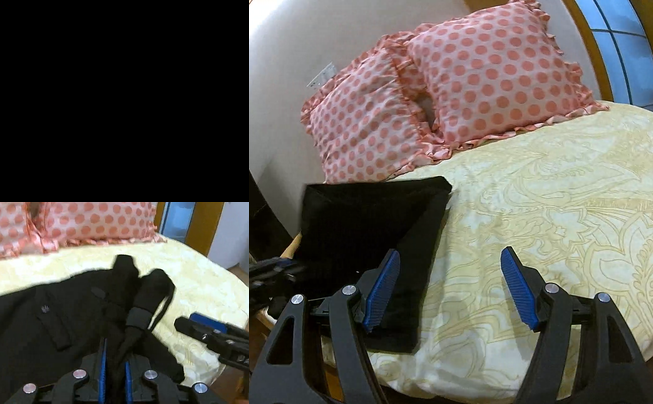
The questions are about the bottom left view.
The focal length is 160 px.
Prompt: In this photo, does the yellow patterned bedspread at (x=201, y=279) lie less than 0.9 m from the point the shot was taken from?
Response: Yes

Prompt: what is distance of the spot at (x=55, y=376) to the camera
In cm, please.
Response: 12.4 cm

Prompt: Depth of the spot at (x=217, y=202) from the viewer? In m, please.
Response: 1.173 m

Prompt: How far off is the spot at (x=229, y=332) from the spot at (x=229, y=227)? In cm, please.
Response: 200.4 cm

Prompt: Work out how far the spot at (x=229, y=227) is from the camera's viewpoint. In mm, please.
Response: 1526 mm

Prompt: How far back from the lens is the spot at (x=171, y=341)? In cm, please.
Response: 21.2 cm

